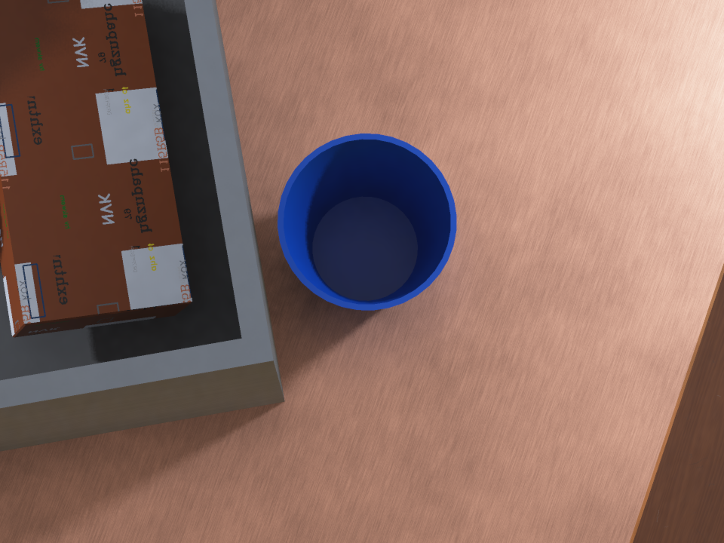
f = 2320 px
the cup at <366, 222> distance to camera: 1.3 m
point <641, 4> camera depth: 1.3 m
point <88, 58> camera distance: 1.2 m
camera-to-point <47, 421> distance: 1.1 m
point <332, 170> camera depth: 1.2 m
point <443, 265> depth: 1.2 m
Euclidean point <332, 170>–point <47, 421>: 0.2 m
